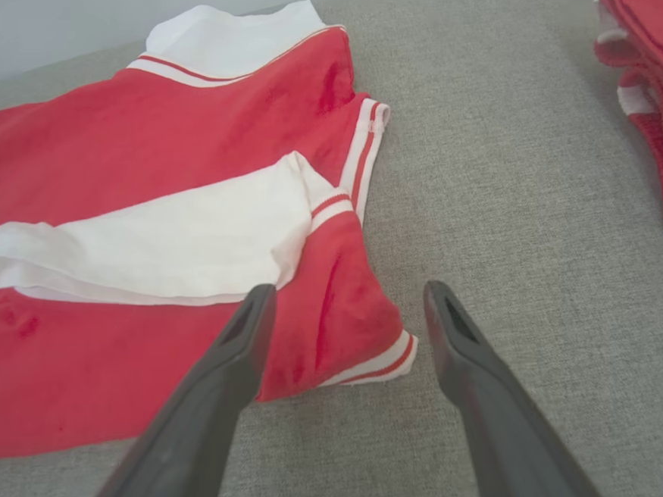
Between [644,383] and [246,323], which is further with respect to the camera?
[644,383]

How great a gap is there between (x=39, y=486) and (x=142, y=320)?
0.079 m

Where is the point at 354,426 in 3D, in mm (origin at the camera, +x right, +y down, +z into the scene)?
(9, 69, 139)

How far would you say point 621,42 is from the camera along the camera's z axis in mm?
184

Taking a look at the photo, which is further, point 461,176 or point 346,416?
point 461,176

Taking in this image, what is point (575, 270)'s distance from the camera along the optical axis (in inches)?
5.95

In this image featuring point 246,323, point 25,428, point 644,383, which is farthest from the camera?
point 25,428

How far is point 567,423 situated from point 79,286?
19.6cm

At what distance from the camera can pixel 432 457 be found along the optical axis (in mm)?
129

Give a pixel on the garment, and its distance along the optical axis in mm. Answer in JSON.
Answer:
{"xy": [104, 157], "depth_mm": 238}

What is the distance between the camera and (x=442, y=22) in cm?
26.6

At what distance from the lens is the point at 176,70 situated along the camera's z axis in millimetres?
263

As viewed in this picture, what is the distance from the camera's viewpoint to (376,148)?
0.647ft

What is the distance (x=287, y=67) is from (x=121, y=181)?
0.370 ft

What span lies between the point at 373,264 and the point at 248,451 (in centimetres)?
9.3

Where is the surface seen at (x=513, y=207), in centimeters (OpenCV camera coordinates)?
(8.6, -2.0, 17.2)

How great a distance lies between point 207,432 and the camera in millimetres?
66

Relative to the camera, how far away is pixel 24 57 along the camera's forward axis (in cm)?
50.4
